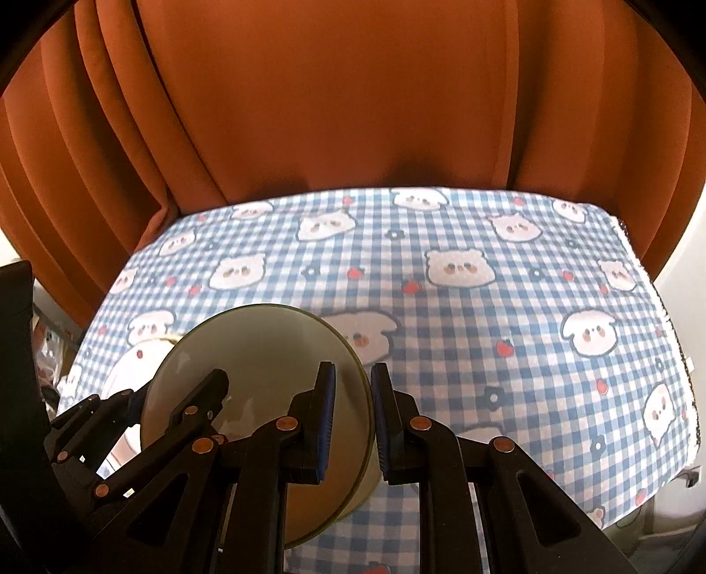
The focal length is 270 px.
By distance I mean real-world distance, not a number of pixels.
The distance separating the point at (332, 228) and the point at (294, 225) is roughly 7.5 centimeters.
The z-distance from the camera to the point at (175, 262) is 44.9 centimeters.
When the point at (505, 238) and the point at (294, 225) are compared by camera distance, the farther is the point at (294, 225).
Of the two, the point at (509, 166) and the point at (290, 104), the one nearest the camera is the point at (290, 104).
